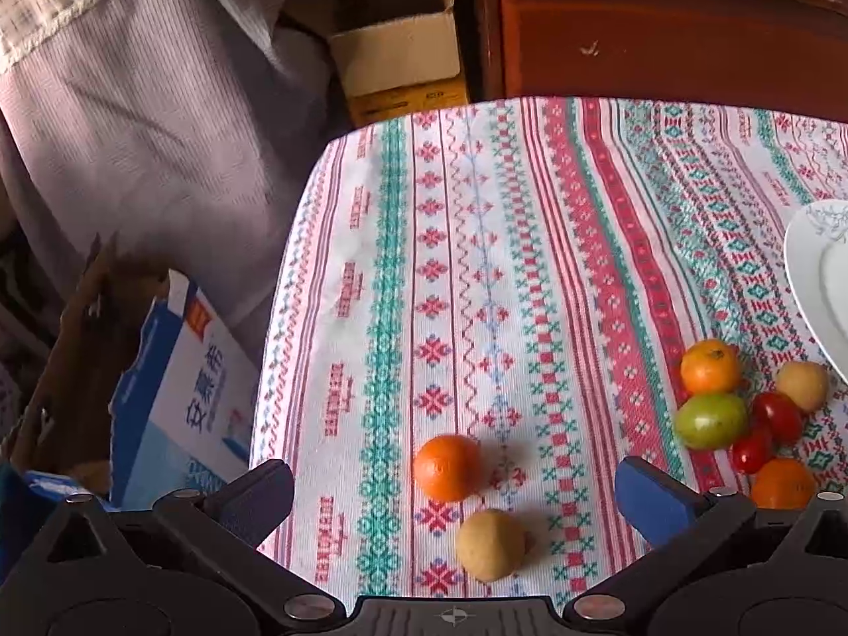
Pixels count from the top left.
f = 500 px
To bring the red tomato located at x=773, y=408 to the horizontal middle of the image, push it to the left.
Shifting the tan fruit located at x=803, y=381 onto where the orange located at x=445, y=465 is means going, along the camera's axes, 18.4 cm to the left, 3.1 cm down and 0.9 cm back.
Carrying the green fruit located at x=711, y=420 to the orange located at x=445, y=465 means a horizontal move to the left in the frame.
